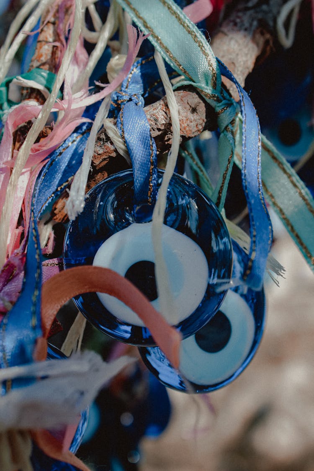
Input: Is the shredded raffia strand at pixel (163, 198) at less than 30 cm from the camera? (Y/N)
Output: Y
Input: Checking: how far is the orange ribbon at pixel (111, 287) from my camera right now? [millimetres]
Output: About 144 mm.
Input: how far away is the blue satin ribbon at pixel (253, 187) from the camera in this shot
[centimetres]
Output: The blue satin ribbon at pixel (253, 187) sits about 16.7 cm away.
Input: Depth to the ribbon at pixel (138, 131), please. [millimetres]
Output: 163 mm, roughly.
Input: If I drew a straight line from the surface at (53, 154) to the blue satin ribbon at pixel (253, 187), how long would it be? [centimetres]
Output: Looks like 6.6 cm.
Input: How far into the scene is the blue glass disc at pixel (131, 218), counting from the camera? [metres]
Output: The blue glass disc at pixel (131, 218) sits about 0.163 m away.
